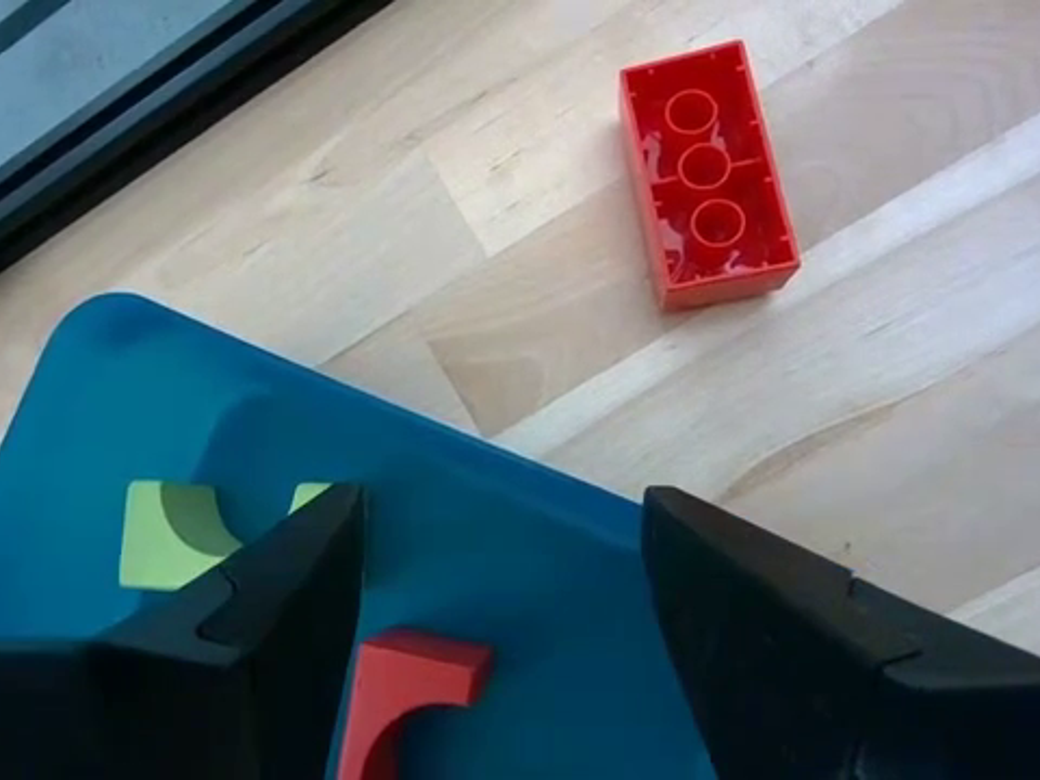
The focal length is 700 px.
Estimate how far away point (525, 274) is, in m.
0.210
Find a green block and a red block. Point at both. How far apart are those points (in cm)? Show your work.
Green block: pixel (178, 540), depth ≈ 18.3 cm
Red block: pixel (711, 206), depth ≈ 17.9 cm
Difference across the image ≈ 16.3 cm
Depth difference = 18.3 − 17.9 = 0.4 cm
Distance = √(difference across the image² + depth difference²) = √(16.3² + 0.4²) = 16.3 cm
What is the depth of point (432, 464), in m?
0.204
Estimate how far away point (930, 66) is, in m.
0.193
